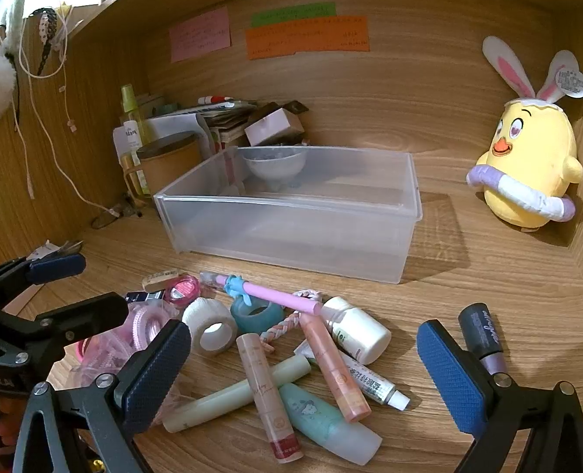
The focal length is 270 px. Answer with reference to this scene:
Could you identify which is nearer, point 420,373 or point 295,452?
point 295,452

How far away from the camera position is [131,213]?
416mm

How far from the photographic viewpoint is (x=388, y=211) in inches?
7.44

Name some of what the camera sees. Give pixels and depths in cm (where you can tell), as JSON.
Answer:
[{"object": "white bottle", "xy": [358, 329], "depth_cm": 16.2}, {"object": "dark mascara tube", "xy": [482, 333], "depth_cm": 14.2}, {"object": "clear plastic bin", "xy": [282, 237]}, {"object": "white tape roll", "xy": [211, 327], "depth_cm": 17.1}, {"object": "pink pen", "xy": [274, 294], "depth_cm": 18.5}, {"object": "yellow plush chick", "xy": [530, 167]}]

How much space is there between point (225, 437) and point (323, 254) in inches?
6.62

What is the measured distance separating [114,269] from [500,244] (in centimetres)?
48.4

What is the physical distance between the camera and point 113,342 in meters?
0.161

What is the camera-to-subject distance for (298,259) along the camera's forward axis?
9.89 inches

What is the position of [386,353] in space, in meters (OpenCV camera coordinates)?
(0.068, 0.084, 0.172)

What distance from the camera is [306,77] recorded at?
0.389m

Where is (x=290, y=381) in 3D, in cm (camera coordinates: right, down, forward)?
(-0.1, 9.4, 15.7)

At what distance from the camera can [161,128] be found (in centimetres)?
36.8

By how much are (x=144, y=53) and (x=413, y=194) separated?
623 millimetres

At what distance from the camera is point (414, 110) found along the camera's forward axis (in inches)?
14.10

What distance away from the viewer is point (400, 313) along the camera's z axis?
0.200m

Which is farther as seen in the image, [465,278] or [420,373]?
[465,278]

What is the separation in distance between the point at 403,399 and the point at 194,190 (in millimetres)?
307

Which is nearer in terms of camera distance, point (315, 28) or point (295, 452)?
point (295, 452)
